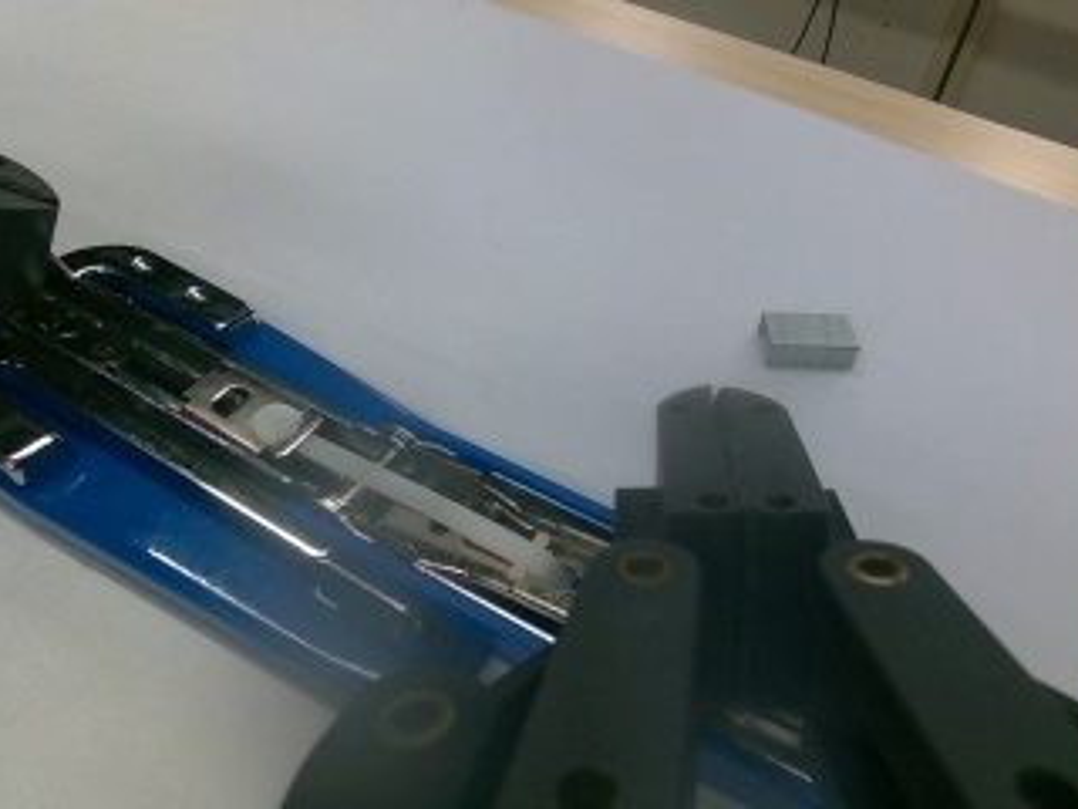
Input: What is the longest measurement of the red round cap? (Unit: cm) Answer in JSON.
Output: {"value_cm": null}
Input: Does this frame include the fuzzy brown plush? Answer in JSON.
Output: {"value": false}
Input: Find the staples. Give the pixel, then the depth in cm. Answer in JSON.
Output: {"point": [810, 338], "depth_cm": 18.6}
